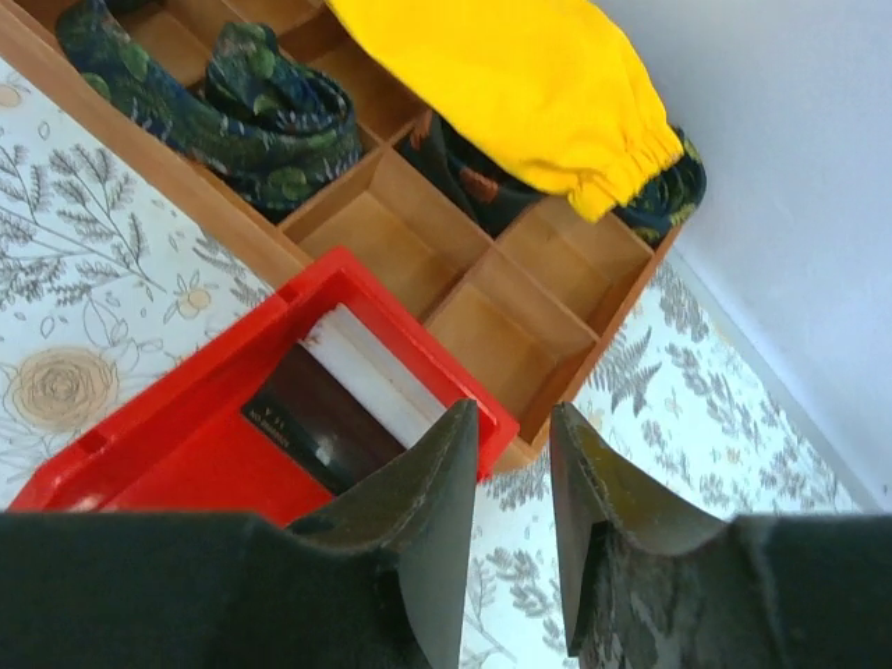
Q: Suppose someone nudged the credit cards at (324, 404) farther from the gripper. In the camera's view, would it shift left or right?
A: left
Q: Which image direction, right or left, takes a centred tool toward the red bin at (128, 446)?
A: left
